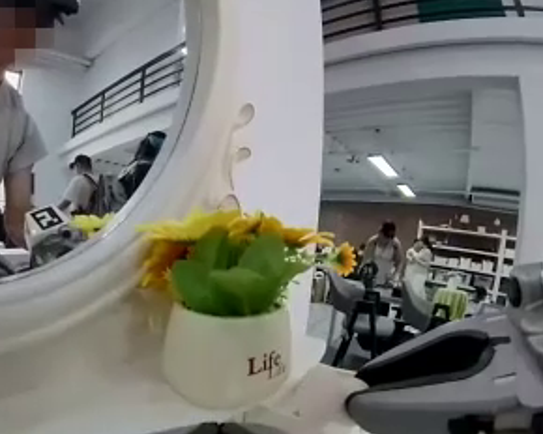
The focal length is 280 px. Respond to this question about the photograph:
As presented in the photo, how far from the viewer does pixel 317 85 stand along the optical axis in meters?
0.72

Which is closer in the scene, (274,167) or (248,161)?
(248,161)

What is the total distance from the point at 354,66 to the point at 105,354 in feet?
9.88

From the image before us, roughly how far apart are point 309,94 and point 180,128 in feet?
1.35

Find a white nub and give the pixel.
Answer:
(315,390)

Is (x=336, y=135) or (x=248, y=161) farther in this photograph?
(x=336, y=135)

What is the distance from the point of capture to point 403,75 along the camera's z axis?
2.39m

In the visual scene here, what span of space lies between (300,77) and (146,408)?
2.110 ft

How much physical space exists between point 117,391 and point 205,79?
14.34 inches

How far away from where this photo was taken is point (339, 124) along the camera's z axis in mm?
3839

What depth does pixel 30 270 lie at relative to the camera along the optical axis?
0.19 m

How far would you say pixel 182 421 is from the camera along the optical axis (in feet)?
0.54

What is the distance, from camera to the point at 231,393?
191mm

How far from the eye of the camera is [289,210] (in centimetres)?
55.4

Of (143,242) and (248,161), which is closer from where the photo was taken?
(143,242)

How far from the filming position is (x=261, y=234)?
0.791ft

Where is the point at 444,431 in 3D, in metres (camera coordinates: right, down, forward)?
(0.099, 0.105, 0.115)

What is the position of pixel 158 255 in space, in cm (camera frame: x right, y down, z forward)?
(-10.1, 3.2, 23.9)
